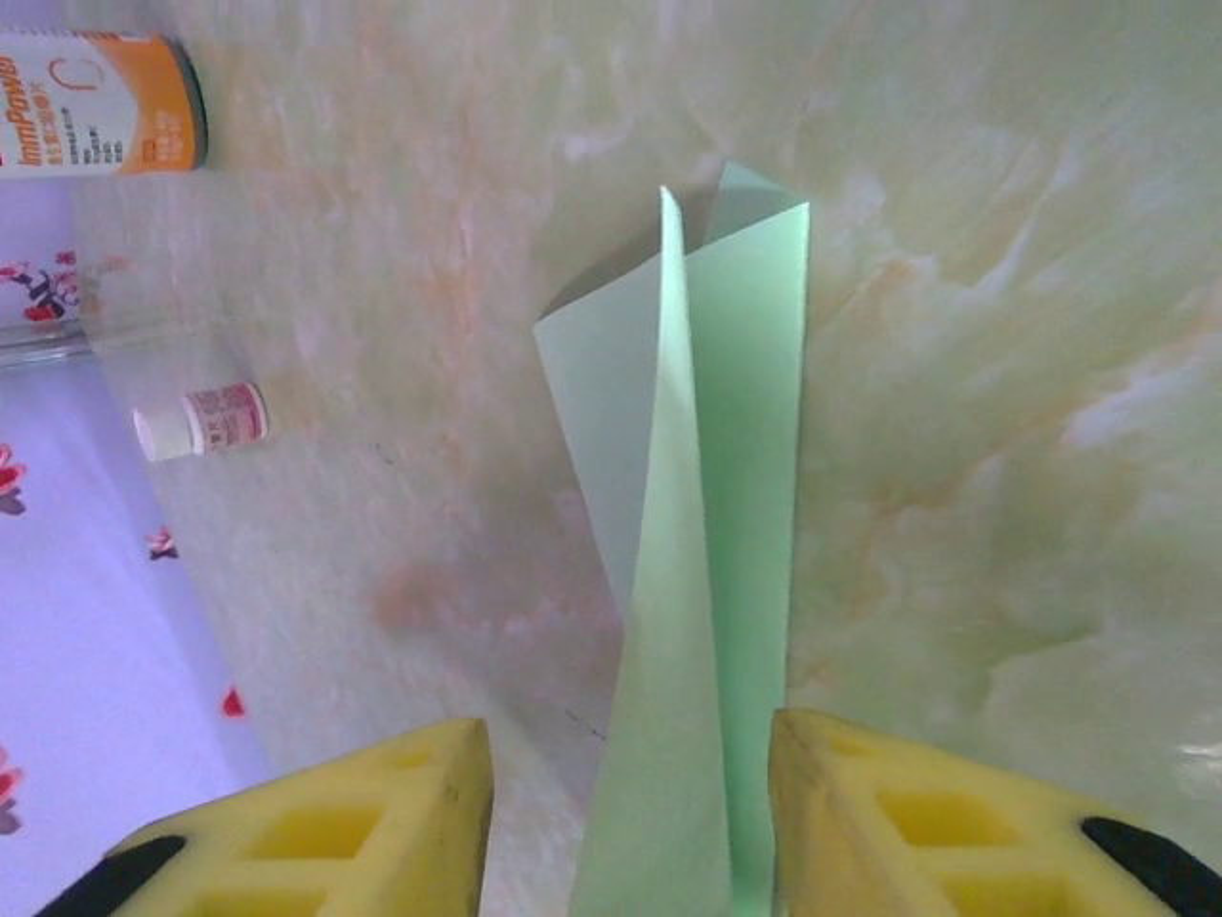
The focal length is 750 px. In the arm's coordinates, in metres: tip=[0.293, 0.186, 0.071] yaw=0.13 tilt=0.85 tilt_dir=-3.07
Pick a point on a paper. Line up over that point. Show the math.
Paper: pixel (673, 367)
Going straight down, the gripper lands at: (887, 575)
Error right in the picture ≈ -0.038 m
Error up in the picture ≈ 0.033 m
Picture right, in the arm's axes = (cos(yaw), sin(yaw)) = (cos(0.13), sin(0.13)) = (0.992, 0.130)
Picture up, in the arm's axes = (-sin(yaw), cos(yaw)) = (-0.130, 0.992)
Move = error right × picture right + error up × picture up = -0.038 × (0.992, 0.130) + 0.033 × (-0.130, 0.992) = (-0.042, 0.028) m
Target = tip + move = (0.293, 0.186) + (-0.042, 0.028) = (0.251, 0.214) m
Distance to move = √((-0.042)² + 0.028²) = 0.050 m
Lined up already (within 0.02 m)? 0.050 ≥ 0.02, so no
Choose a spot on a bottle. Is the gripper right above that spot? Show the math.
Bottle: pixel (96, 104)
Going straight down, the gripper lands at: (887, 575)
Error right in the picture ≈ -0.309 m
Error up in the picture ≈ 0.093 m
Picture right, in the arm's axes = (cos(yaw), sin(yaw)) = (cos(0.13), sin(0.13)) = (0.992, 0.130)
Picture up, in the arm's axes = (-sin(yaw), cos(yaw)) = (-0.130, 0.992)
Move = error right × picture right + error up × picture up = -0.309 × (0.992, 0.130) + 0.093 × (-0.130, 0.992) = (-0.319, 0.052) m
Target = tip + move = (0.293, 0.186) + (-0.319, 0.052) = (-0.026, 0.238) m
Distance to move = √((-0.319)² + 0.052²) = 0.323 m
Lined up (within 0.02 m)? 0.323 ≥ 0.02, so no
